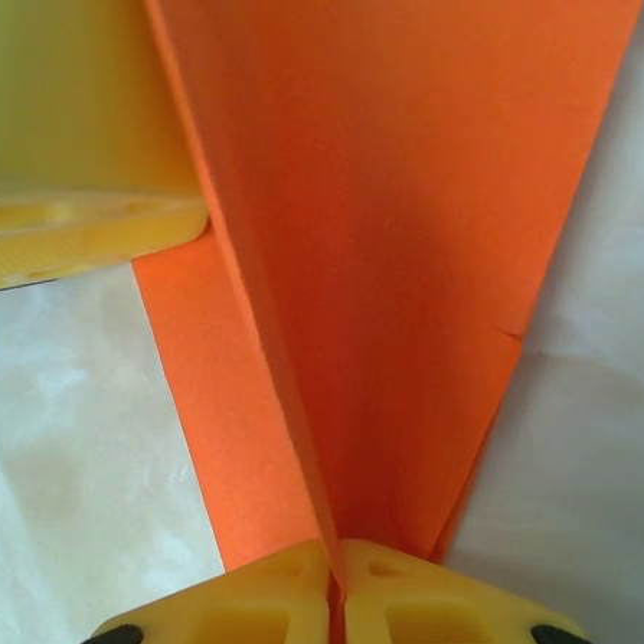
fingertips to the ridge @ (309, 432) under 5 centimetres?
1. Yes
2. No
1
